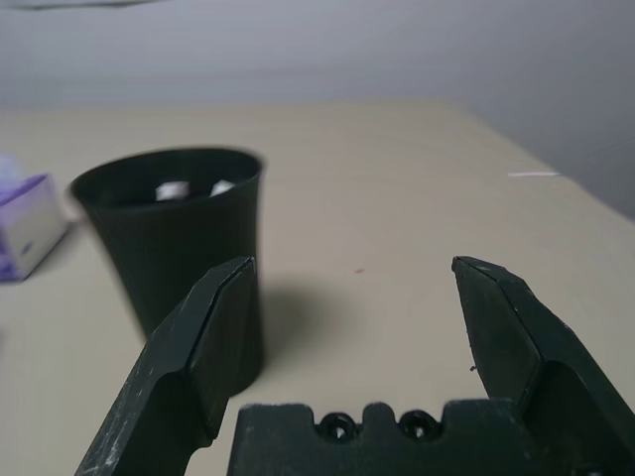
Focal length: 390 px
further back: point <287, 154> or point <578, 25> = point <578, 25>
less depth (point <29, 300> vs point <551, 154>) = point <29, 300>
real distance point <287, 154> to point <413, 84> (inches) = 29.6
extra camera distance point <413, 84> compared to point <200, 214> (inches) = 40.9
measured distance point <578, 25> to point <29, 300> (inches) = 56.0
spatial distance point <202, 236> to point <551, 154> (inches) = 58.8
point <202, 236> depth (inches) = 5.9
